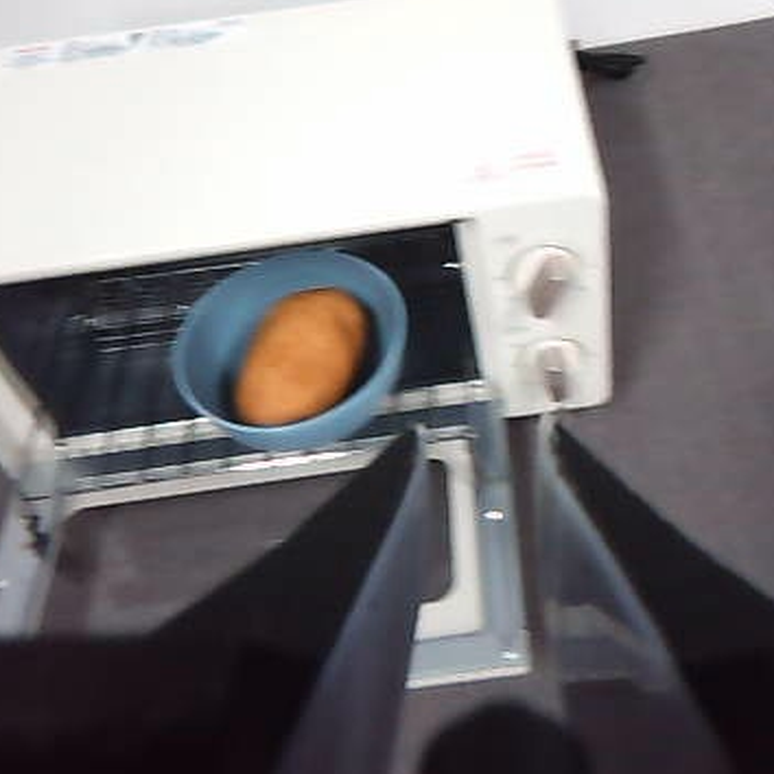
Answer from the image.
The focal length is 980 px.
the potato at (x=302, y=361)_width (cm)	5.9
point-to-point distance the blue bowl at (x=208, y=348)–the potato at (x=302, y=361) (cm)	6.7
